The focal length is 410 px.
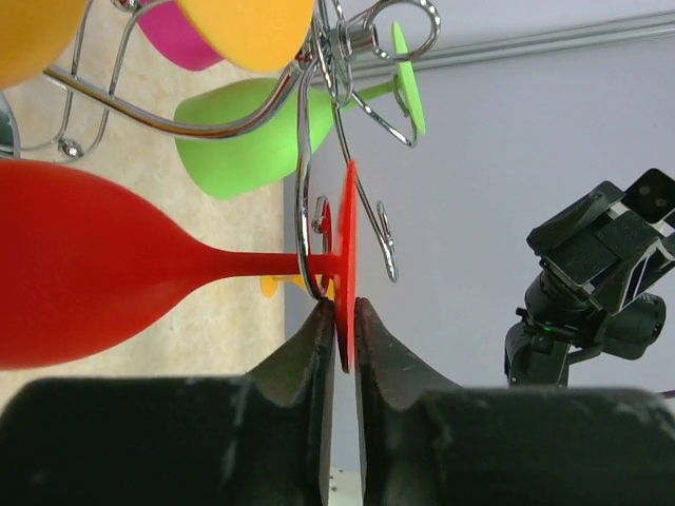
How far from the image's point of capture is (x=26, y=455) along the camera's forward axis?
0.101 ft

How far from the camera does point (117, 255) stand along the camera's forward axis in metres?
0.13

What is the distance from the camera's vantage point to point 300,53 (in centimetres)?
19.2

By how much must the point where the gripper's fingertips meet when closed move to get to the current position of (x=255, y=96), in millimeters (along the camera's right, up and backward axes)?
(-61, 128, -134)

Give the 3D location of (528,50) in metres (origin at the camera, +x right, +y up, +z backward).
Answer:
(0.368, 0.403, -0.807)

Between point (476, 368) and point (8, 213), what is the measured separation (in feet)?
2.71

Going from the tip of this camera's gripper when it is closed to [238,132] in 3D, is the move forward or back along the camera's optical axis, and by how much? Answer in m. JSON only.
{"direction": "forward", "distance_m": 0.085}

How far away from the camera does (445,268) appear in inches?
33.36

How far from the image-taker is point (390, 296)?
2.885 feet

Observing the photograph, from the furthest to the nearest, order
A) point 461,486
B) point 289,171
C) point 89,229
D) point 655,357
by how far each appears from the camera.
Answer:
1. point 655,357
2. point 289,171
3. point 89,229
4. point 461,486

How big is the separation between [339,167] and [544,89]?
443mm

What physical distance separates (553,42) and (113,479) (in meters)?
0.97

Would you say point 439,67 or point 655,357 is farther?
point 439,67

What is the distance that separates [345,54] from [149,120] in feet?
0.42

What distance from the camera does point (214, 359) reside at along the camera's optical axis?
0.64 m

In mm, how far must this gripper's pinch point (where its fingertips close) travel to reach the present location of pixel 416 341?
745

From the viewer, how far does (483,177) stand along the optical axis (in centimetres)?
83.1

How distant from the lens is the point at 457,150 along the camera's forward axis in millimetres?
849

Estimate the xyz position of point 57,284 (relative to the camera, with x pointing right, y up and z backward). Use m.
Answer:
(-0.089, -0.010, -0.128)

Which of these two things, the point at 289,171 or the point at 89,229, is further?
the point at 289,171

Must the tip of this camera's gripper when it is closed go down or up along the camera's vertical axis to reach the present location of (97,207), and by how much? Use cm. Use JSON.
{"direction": "up", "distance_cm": 3.5}

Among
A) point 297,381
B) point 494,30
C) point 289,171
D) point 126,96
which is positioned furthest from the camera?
point 494,30

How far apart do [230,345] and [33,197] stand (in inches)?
23.00

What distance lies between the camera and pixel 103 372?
0.44 meters

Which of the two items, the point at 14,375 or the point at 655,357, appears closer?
the point at 14,375

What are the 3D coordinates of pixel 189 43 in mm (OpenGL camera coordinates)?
(-104, 142, -276)

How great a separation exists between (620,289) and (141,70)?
21.96 inches
